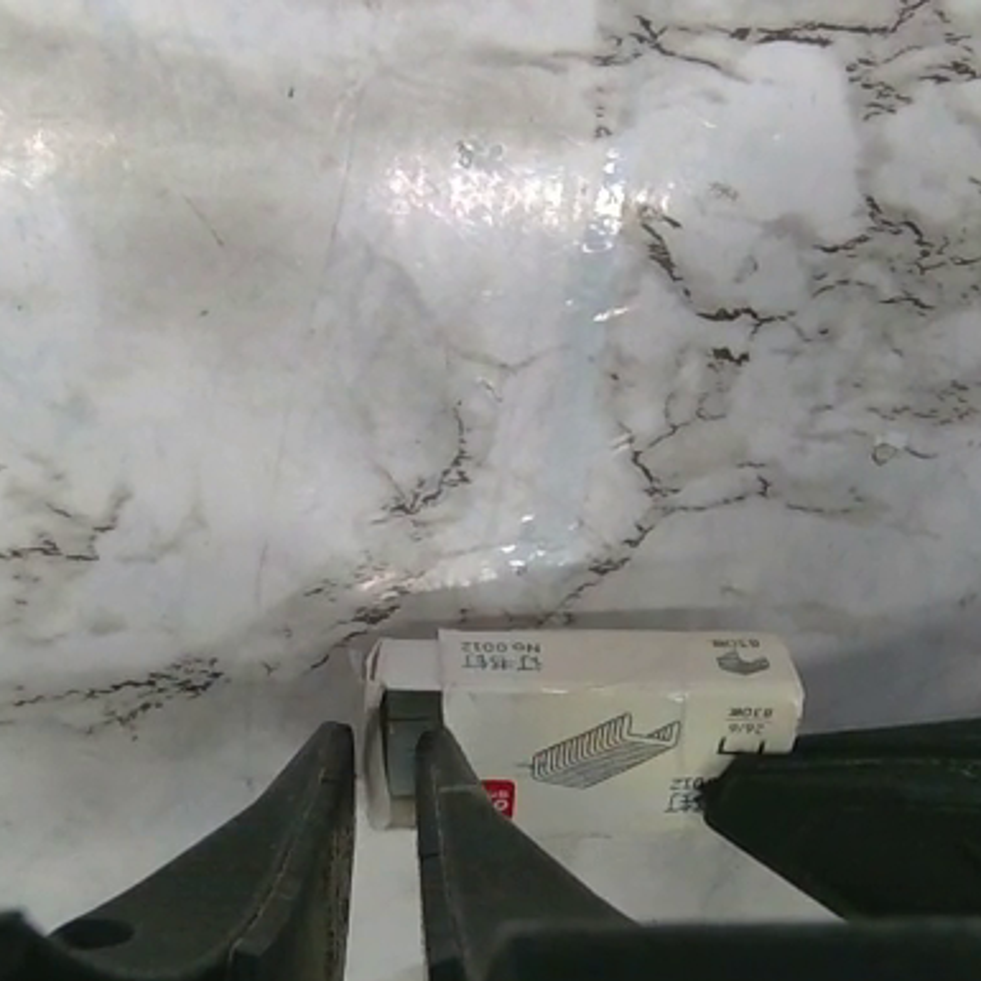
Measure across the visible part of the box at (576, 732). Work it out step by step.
Physical size ≈ 6.7 cm
Opposite edges: (363, 732), (793, 732)
Apparent size = 793 − 363 = 430 px
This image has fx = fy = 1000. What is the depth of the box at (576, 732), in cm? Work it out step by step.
Depth = focal length × physical size ÷ apparent size = 1000 × 6.7 ÷ 430 = 15.6 cm
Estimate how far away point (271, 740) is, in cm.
16.5
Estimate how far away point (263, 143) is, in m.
0.136
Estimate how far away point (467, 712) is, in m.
0.149
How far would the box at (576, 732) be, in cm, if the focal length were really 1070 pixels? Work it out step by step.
Depth = focal length × physical size ÷ apparent size = 1070 × 6.7 ÷ 430 = 16.7 cm
